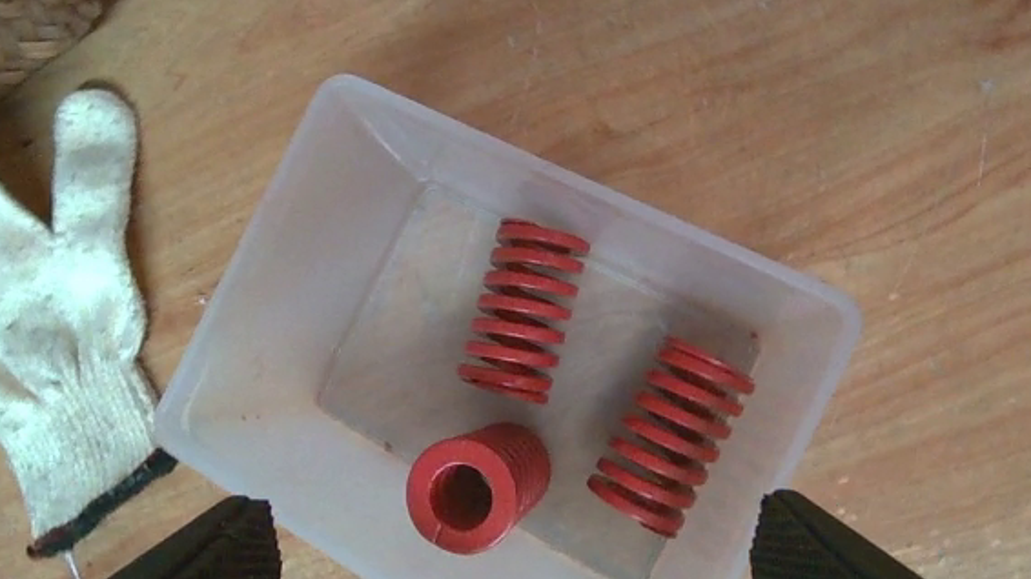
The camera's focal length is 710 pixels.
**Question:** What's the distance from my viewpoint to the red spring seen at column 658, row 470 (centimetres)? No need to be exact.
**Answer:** Roughly 20 centimetres.

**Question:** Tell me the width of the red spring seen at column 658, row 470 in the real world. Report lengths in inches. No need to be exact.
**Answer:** Just about 1 inch.

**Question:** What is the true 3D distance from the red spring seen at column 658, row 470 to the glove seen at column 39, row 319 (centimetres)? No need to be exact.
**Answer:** Close to 24 centimetres.

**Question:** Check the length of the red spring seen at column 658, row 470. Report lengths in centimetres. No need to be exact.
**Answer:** close to 5 centimetres

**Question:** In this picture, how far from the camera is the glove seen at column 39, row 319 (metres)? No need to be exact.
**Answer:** Its depth is about 0.27 metres.

